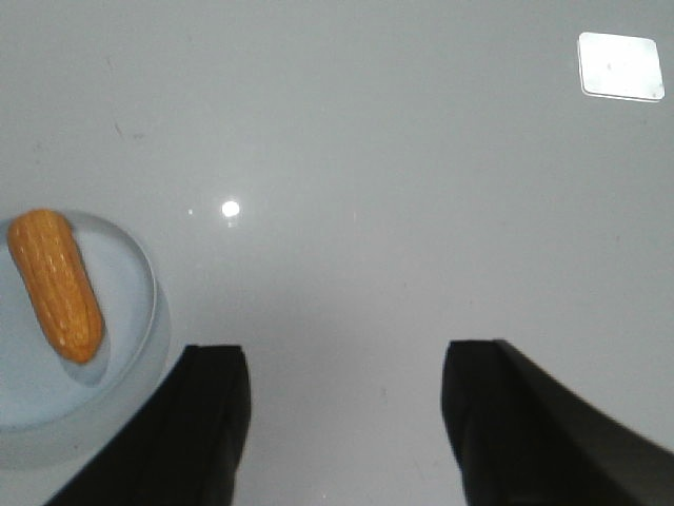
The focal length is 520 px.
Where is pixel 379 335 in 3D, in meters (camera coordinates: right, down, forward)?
(0.037, 0.076, 0.415)

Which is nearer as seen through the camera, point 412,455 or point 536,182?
point 412,455

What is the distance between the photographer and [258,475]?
0.369m

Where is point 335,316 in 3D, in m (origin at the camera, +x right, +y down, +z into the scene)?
(0.002, 0.062, 0.421)

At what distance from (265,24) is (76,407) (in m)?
0.414

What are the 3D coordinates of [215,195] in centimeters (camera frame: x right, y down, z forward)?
(-10.6, -4.1, 46.7)

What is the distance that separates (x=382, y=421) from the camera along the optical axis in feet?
1.270

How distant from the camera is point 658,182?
19.09 inches

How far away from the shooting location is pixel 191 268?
0.436 meters

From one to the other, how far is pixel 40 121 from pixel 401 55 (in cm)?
36.4

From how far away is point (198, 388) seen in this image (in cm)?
9.3

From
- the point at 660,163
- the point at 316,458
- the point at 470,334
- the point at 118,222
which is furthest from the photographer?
the point at 660,163

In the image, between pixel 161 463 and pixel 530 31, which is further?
pixel 530 31

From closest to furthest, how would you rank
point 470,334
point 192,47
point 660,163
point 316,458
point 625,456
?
1. point 625,456
2. point 316,458
3. point 470,334
4. point 660,163
5. point 192,47

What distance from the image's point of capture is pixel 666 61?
55.5 cm

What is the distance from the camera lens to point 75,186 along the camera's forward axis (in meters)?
0.468

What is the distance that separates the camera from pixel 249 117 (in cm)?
50.7

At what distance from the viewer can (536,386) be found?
9.0 cm

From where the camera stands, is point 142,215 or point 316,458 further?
point 142,215

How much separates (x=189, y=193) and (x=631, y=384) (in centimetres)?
39.6

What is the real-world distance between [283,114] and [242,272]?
0.170 m

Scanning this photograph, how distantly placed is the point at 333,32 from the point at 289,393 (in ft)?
1.248

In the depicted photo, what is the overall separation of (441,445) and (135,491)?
0.348 metres
